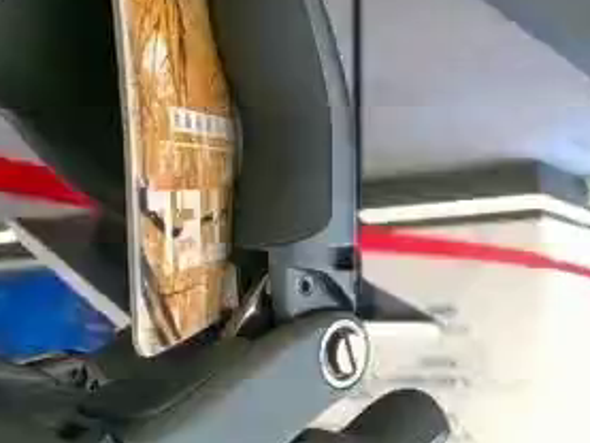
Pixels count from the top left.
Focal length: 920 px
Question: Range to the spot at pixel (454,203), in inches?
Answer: 204 in

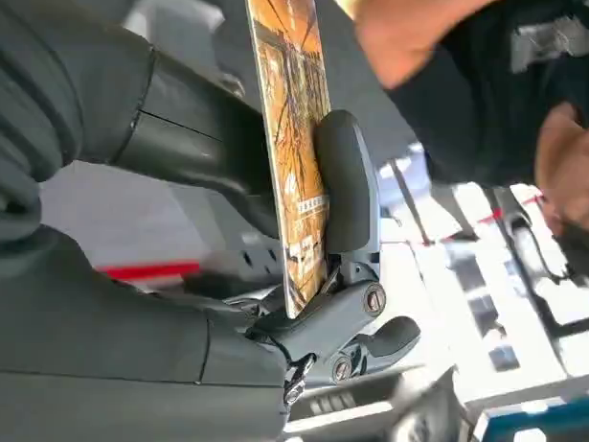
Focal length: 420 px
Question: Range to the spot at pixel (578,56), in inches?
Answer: 28 in

